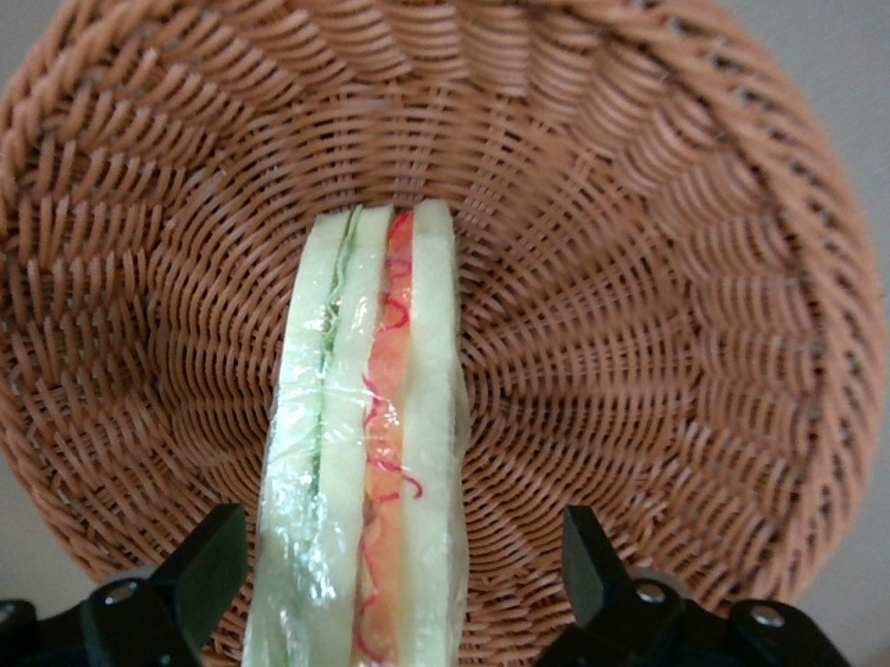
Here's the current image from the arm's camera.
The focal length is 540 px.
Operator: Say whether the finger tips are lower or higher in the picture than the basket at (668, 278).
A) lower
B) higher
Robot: A)
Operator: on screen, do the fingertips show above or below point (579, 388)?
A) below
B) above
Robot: A)
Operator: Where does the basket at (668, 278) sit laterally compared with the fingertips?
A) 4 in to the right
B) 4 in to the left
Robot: A)
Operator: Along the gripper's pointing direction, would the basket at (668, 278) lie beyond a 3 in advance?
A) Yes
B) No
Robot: B)
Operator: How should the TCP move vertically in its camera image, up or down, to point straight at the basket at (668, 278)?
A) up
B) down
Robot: A)
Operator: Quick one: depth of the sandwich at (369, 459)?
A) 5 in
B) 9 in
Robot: A)
